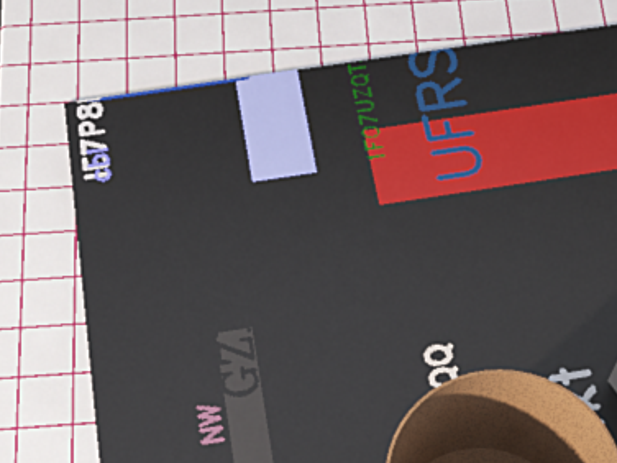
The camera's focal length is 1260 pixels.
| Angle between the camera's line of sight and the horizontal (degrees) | 61 |
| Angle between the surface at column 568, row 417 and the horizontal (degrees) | 89 |
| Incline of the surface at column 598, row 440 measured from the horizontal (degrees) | 89 |
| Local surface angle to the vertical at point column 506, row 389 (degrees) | 1 |
